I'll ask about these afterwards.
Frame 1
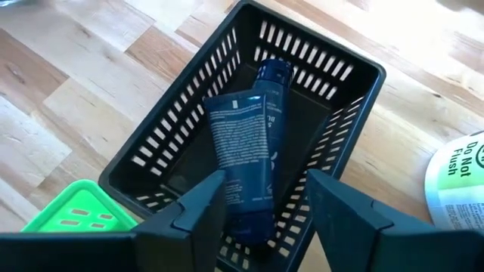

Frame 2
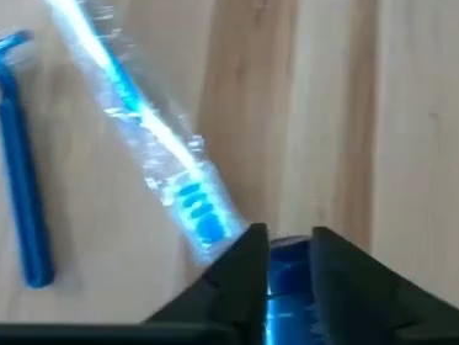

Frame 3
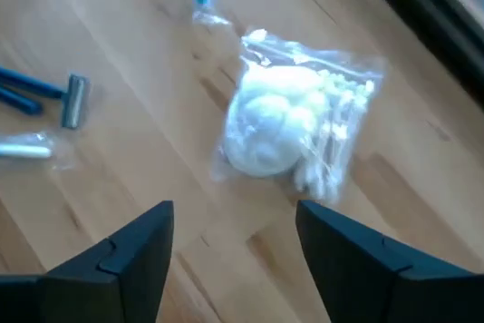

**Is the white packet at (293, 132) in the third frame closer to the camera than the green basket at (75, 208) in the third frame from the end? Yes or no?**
no

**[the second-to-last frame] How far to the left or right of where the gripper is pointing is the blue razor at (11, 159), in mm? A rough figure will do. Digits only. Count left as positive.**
120

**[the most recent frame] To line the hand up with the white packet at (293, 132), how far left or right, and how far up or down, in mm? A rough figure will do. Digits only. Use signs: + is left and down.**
-39, -7

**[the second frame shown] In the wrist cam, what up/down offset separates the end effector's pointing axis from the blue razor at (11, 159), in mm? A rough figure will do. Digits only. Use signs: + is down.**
-3

